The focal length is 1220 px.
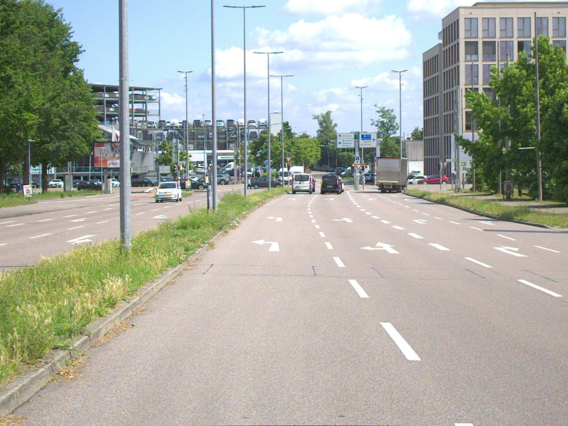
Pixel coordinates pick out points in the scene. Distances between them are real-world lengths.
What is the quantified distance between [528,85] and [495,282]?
59.9 m

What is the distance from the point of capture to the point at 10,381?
27.1 ft

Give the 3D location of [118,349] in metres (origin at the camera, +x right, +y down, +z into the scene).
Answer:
(-1.48, 1.21, 10.94)

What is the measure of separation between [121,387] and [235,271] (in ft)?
40.0

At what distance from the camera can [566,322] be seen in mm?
14016

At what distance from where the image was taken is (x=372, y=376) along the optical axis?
385 inches

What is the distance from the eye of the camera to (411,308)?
15267 millimetres

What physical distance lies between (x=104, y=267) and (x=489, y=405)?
10218mm

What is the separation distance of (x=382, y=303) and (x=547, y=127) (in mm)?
63144

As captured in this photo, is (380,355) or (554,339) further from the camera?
(554,339)

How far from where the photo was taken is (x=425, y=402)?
27.9ft

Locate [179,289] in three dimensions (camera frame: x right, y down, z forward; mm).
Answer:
(-1472, 1079, 17178)

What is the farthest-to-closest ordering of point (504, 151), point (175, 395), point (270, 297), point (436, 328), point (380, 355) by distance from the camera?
point (504, 151), point (270, 297), point (436, 328), point (380, 355), point (175, 395)

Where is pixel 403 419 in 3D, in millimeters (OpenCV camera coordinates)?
(760, 1312, 7771)

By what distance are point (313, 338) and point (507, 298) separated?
18.1ft

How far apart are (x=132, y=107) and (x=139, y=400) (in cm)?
1314

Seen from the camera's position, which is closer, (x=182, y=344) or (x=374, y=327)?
(x=182, y=344)

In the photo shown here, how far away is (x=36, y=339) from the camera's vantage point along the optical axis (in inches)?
369

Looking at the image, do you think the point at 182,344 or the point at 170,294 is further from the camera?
the point at 170,294

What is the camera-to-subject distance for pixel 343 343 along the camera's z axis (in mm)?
11663

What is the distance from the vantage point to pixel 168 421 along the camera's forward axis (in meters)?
7.56

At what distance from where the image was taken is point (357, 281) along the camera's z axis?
19.1 m

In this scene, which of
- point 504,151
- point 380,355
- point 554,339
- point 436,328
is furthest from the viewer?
point 504,151
